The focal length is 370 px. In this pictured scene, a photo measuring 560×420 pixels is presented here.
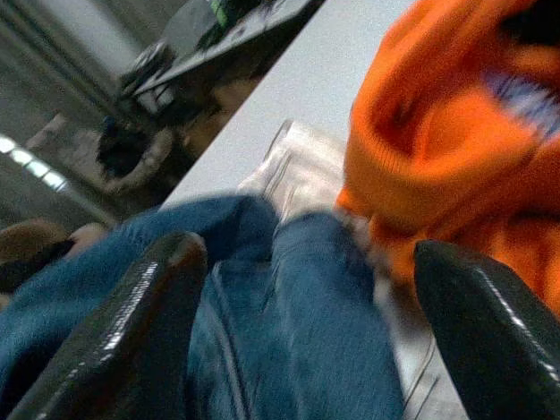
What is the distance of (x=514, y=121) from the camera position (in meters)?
0.109

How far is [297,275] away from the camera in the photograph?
16.4cm

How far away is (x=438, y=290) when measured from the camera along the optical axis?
0.283ft

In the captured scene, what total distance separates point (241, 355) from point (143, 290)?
3.96 inches

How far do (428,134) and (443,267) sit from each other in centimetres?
6.0

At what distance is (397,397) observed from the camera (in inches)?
4.87

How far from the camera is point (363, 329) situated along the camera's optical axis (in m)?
0.139

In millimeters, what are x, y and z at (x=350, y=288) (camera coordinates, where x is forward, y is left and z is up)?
(158, -31, -34)

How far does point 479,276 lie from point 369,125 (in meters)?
0.054

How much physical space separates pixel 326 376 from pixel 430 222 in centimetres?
6.6

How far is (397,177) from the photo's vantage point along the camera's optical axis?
0.346 feet

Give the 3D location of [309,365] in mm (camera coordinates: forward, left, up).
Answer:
(133, -11, -57)

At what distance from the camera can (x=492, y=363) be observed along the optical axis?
2.57 inches

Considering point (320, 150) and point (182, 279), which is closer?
point (182, 279)

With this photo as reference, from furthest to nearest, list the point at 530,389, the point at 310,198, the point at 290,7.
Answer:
the point at 290,7, the point at 310,198, the point at 530,389

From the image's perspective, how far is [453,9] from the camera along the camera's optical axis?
0.113 metres

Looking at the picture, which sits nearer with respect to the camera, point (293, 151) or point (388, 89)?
point (388, 89)

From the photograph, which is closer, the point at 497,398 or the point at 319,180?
the point at 497,398

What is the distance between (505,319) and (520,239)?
0.272 feet

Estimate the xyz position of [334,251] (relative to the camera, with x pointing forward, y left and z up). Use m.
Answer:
(0.175, -0.026, -0.020)

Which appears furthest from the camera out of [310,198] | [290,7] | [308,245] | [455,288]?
[290,7]

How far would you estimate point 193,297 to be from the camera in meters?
0.091

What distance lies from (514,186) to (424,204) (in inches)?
1.38
